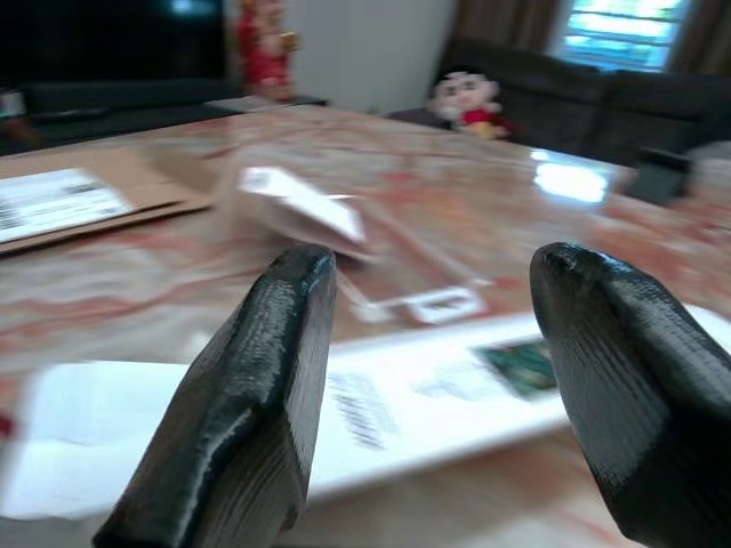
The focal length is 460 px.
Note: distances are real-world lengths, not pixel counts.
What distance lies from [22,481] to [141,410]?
37 mm

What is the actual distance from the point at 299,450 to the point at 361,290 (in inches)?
10.92

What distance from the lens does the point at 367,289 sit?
13.63 inches

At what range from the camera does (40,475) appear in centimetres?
12.9

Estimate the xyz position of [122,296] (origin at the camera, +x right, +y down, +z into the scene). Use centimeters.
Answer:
(-15.7, 1.8, 30.4)

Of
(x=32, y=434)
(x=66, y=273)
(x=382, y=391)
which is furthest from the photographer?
(x=66, y=273)

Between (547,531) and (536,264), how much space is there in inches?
5.57

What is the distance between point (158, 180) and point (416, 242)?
275 mm

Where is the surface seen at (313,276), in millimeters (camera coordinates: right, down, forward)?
(-8, 1, 77)

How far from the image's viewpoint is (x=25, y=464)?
131 mm

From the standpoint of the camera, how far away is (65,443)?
139 millimetres

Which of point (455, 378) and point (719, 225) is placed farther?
point (719, 225)

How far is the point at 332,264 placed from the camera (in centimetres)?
9.5

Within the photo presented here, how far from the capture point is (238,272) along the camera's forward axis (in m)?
0.350

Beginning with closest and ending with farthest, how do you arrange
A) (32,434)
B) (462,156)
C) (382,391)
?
(32,434)
(382,391)
(462,156)

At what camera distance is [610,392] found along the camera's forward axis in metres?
0.069

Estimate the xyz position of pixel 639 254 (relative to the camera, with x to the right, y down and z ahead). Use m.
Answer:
(0.307, -0.017, 0.510)

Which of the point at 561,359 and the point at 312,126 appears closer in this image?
the point at 561,359

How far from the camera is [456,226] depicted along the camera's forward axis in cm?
51.0

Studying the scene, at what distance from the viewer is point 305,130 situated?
36.81 inches

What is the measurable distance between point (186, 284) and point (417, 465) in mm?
222

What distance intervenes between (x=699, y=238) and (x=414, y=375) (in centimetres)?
56.2

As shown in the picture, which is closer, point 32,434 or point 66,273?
point 32,434
